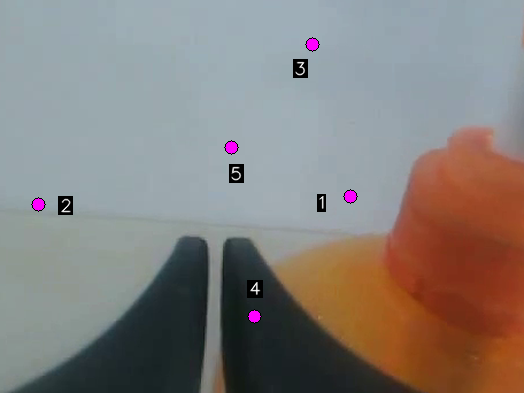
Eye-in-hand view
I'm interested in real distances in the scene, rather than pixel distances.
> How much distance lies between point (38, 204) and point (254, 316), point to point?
Approx. 476mm.
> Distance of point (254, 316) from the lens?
Approx. 86mm.
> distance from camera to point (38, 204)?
Approx. 515mm.
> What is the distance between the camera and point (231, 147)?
Approx. 486mm.
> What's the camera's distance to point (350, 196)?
Approx. 515mm.
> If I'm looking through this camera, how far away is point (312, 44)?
Approx. 436mm.
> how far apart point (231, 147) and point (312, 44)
Approx. 112mm.
